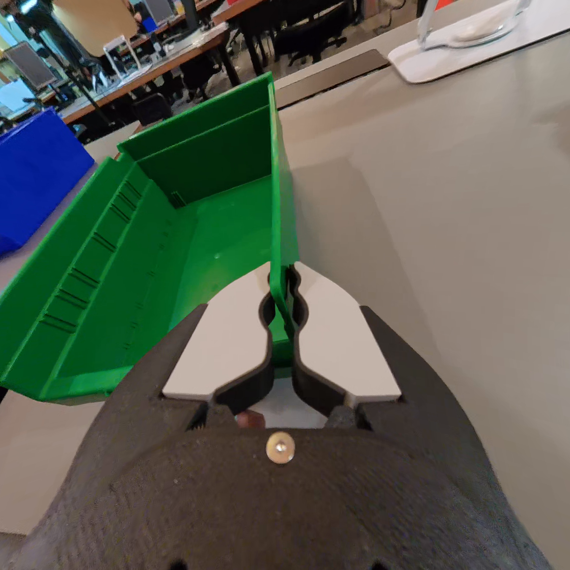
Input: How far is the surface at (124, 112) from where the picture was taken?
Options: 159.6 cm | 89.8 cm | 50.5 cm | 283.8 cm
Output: 159.6 cm
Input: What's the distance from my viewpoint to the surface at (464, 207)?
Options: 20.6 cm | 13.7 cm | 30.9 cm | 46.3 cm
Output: 20.6 cm
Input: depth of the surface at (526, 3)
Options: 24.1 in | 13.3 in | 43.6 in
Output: 13.3 in
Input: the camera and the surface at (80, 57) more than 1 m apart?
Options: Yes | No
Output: Yes
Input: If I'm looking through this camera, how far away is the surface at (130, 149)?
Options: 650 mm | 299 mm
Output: 299 mm
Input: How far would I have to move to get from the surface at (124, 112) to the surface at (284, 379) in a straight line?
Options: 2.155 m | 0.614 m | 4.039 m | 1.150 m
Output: 2.155 m
